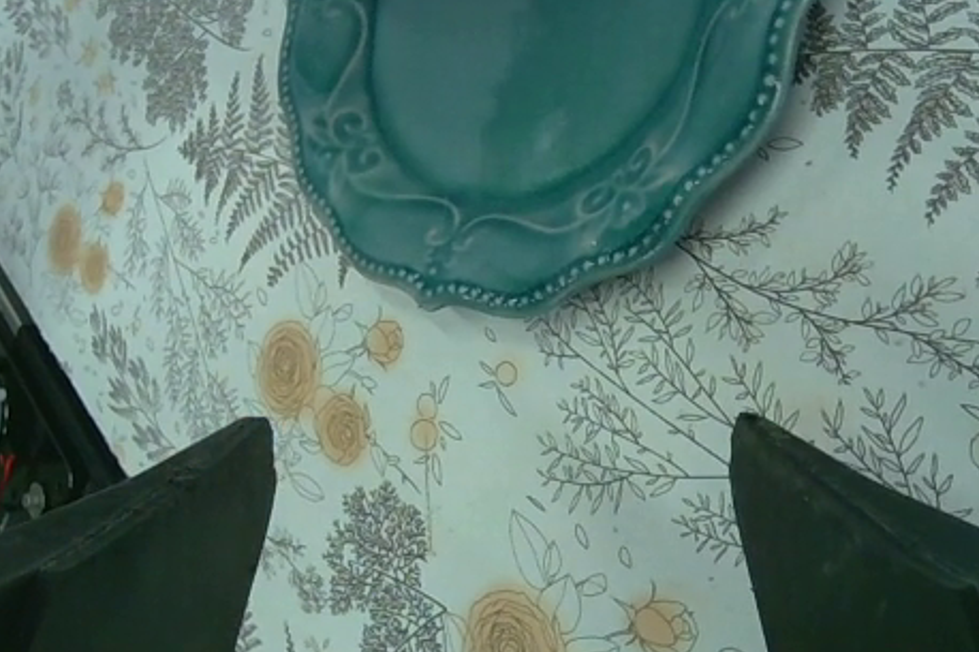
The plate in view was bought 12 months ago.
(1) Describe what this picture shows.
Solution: A teal plate with a beaded, scalloped rim rests on a white surface printed with orange roses and dark leafy sprigs, with two dark gripper fingers at the lower edges.
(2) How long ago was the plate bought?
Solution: 12 months ago
(3) What's the distance from the claw tips to the teal plate at (552,43) (cm)? Leave out the unit.
Solution: 15.7
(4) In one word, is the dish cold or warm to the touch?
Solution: Unknown
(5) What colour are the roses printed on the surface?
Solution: Pale orange
